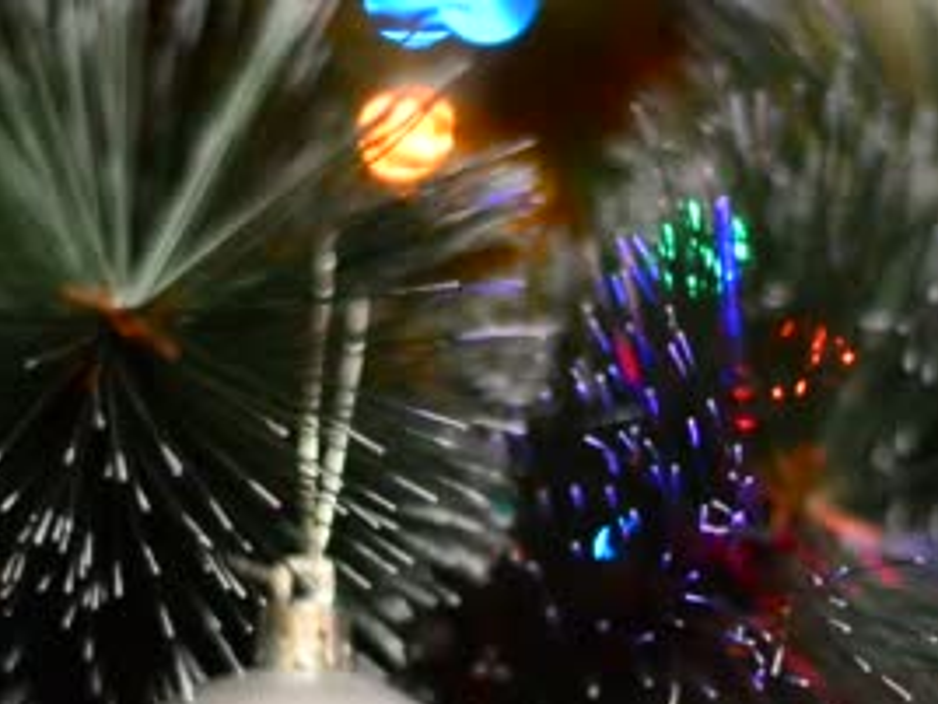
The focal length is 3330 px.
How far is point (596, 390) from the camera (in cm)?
46.3
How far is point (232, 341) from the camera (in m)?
0.42
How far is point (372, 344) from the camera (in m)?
0.43
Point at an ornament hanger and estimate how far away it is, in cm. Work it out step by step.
Location: (316, 488)
Endpoints: (299, 670), (334, 239)
Size in pixels = √((334 − 299)² + (670 − 239)²) = 432 px
Real size ≈ 5.6 cm
Distance = focal length × real size / size in pixels = 3330 × 5.6 / 432 = 43.2 cm
